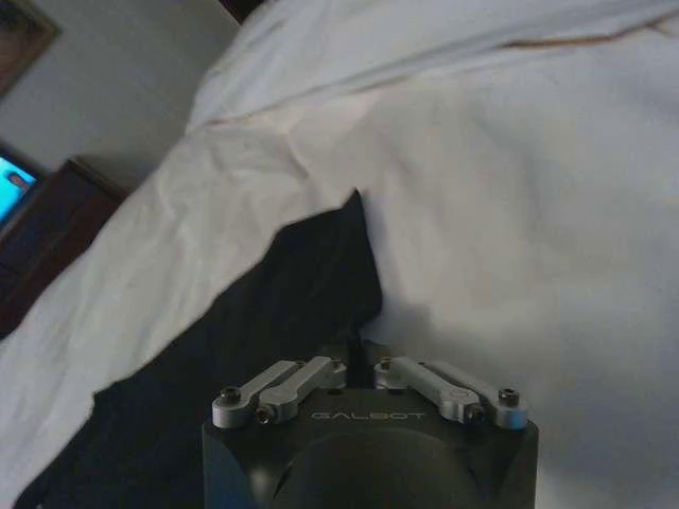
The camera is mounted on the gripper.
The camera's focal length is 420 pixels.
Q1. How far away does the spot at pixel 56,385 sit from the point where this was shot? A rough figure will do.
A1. 62 centimetres

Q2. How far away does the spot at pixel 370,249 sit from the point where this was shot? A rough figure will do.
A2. 29 centimetres

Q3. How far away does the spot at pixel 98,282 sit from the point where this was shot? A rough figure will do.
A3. 87 centimetres

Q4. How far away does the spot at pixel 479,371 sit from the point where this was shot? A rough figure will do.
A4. 19 centimetres

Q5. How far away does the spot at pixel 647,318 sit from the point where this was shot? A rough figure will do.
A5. 16 centimetres

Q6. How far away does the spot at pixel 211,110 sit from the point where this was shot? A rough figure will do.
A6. 97 centimetres

